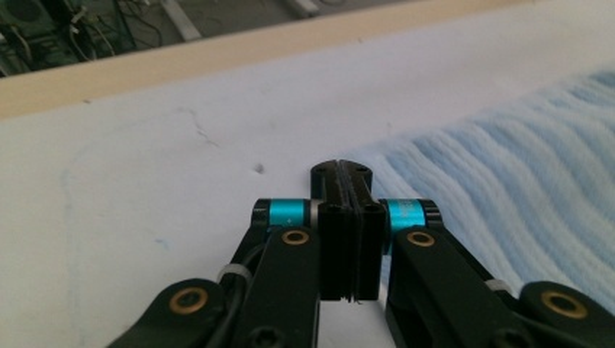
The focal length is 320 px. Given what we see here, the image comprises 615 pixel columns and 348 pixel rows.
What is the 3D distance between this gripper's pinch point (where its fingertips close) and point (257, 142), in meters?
0.082

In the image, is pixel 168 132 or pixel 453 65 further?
pixel 453 65

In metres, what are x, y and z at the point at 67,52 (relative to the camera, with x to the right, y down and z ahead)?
(-0.904, -0.457, 1.175)

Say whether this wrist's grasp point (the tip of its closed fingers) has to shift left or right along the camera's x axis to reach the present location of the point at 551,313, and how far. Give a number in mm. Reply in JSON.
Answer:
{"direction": "right", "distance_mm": 32}

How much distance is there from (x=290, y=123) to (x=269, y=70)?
5.6 cm

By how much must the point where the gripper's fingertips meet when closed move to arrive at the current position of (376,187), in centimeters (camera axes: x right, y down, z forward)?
(2.7, 0.0, 5.2)

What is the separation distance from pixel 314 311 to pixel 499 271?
124 mm

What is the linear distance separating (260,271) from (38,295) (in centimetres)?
12.2

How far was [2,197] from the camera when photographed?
0.500ft

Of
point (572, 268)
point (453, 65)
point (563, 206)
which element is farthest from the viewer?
point (453, 65)

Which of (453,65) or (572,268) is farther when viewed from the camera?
(453,65)

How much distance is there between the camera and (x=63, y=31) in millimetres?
1154

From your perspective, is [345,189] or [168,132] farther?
[168,132]

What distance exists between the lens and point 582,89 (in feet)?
0.746

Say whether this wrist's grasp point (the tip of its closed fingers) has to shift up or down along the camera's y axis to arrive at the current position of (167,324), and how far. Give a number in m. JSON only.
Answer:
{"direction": "down", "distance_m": 0.017}

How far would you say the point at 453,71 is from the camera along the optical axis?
233 millimetres

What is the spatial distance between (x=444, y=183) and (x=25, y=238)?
20.4 centimetres

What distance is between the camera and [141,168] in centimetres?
16.6

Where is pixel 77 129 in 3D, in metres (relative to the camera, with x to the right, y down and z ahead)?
(-0.134, -0.026, 0.181)

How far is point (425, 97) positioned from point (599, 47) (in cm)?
18.2

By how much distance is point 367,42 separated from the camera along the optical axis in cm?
25.2

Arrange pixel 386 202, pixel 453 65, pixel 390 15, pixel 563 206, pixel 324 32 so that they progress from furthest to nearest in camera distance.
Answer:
pixel 390 15
pixel 324 32
pixel 453 65
pixel 563 206
pixel 386 202

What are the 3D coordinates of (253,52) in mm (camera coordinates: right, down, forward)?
(-42, -93, 241)

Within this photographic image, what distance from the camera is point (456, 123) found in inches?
7.80

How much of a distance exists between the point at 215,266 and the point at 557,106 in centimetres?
24.1

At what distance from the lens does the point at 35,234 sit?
0.142 m

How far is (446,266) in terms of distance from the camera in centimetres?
6.4
